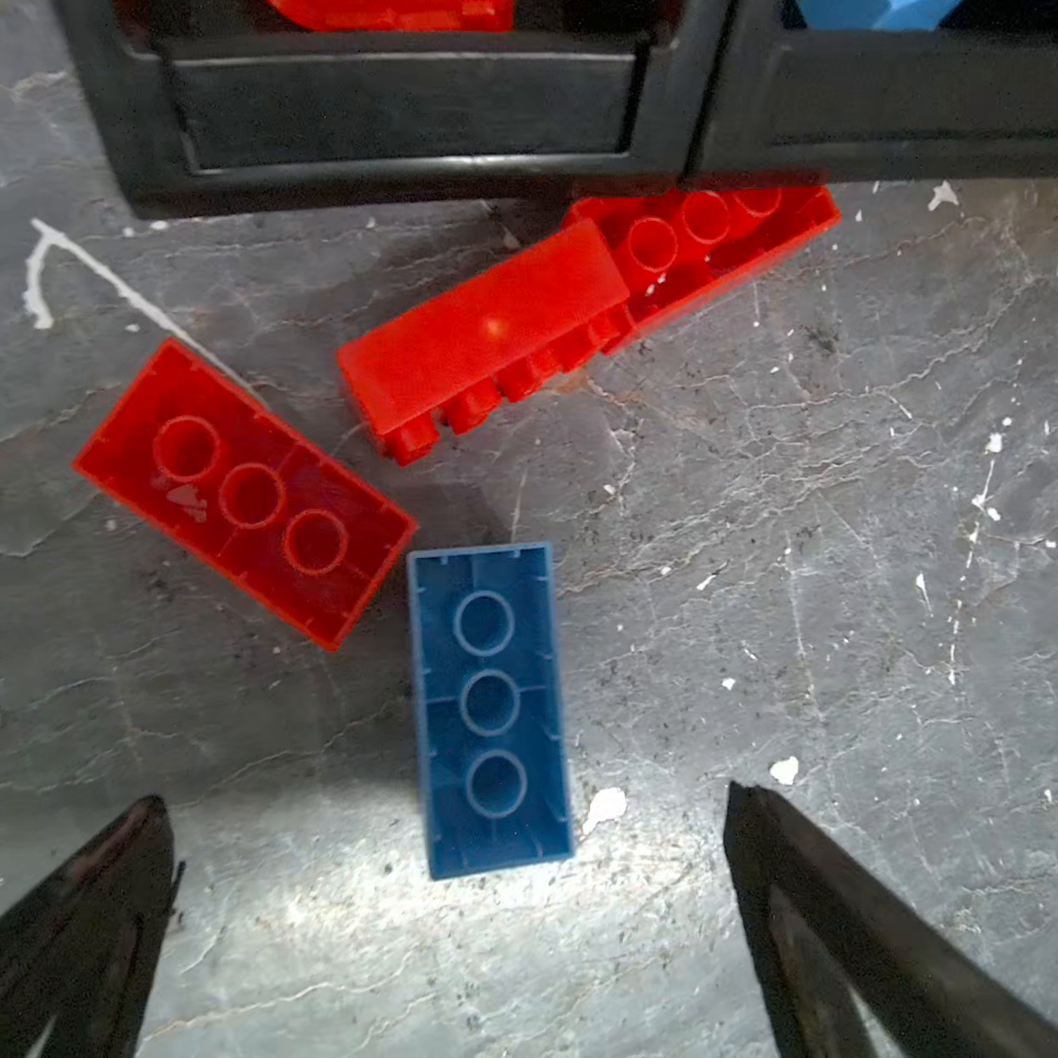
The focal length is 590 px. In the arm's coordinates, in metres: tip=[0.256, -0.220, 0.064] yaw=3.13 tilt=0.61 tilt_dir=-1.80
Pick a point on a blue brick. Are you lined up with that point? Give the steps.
Blue brick: pixel (488, 711)
Spot straight below the gripper: (431, 780)
Error right in the image ≈ 0.013 m
Error up in the image ≈ 0.012 m
Image right, in the arm's axes = (cos(yaw), sin(yaw)) = (cos(3.13), sin(3.13)) = (-1.000, 0.012)
Image up, in the arm's axes = (-sin(yaw), cos(yaw)) = (-0.012, -1.000)
Move = error right × image right + error up × image up = 0.013 × (-1.000, 0.012) + 0.012 × (-0.012, -1.000) = (-0.013, -0.012) m
Goal = tip + move = (0.256, -0.220) + (-0.013, -0.012) = (0.243, -0.232) m
Distance to move = √((-0.013)² + (-0.012)²) = 0.018 m
Lined up (within 0.02 m)? 0.018 < 0.02, so yes
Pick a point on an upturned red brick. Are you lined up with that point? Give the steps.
Upturned red brick: pixel (245, 495)
Spot straight below the gripper: (431, 780)
Error right in the image ≈ -0.041 m
Error up in the image ≈ 0.057 m
Image right, in the arm's axes = (cos(yaw), sin(yaw)) = (cos(3.13), sin(3.13)) = (-1.000, 0.012)
Image up, in the arm's axes = (-sin(yaw), cos(yaw)) = (-0.012, -1.000)
Move = error right × image right + error up × image up = -0.041 × (-1.000, 0.012) + 0.057 × (-0.012, -1.000) = (0.040, -0.057) m
Goal = tip + move = (0.256, -0.220) + (0.040, -0.057) = (0.296, -0.277) m
Distance to move = √(0.040² + (-0.057)²) = 0.070 m
Lined up (within 0.02 m)? 0.070 ≥ 0.02, so no
